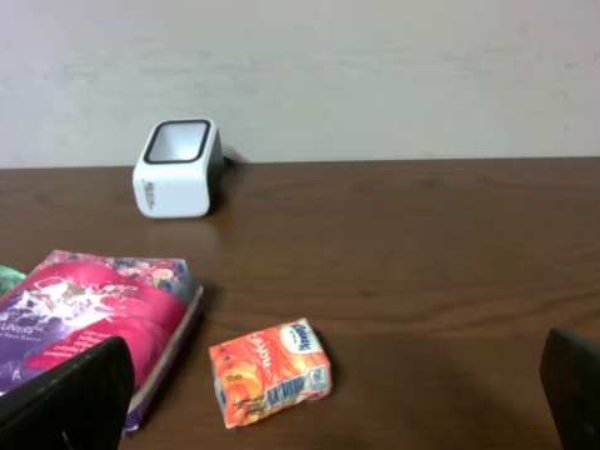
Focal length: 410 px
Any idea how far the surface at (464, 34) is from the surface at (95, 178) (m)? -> 0.547
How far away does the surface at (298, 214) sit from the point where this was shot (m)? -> 0.479
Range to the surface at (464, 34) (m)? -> 0.489
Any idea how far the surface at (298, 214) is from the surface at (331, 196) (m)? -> 0.056
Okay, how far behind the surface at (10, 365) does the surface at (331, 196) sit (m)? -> 0.261
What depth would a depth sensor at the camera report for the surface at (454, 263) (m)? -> 0.375
